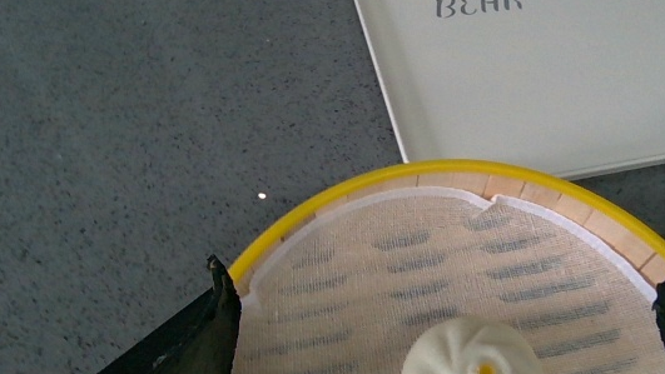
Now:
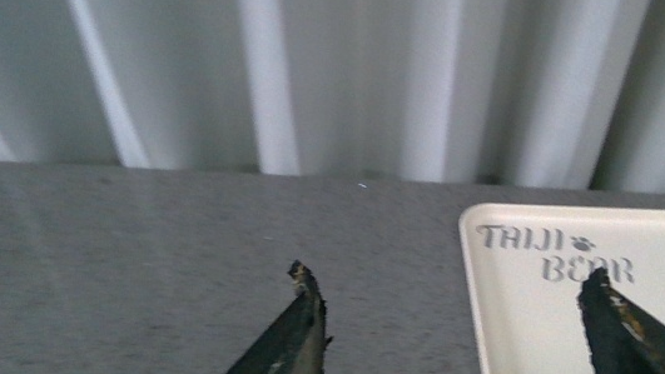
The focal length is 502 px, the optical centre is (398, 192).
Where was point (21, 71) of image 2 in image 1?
out of view
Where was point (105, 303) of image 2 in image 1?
out of view
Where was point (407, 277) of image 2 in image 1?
[300, 36]
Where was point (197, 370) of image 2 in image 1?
[99, 150]
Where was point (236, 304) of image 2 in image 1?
[124, 88]
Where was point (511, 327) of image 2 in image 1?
[409, 62]
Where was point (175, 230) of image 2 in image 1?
[32, 30]
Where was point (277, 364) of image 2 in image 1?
on the gripper
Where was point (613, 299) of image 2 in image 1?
on the gripper
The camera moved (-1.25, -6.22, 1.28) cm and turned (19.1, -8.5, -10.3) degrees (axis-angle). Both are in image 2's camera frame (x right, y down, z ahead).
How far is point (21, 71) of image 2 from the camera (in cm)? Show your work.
Same point in image 1: out of view, so can't triangulate
Depth by eye ≈ 46.9 cm
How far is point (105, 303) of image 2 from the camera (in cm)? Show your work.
Same point in image 1: out of view, so can't triangulate
Depth by eye ≈ 35.7 cm
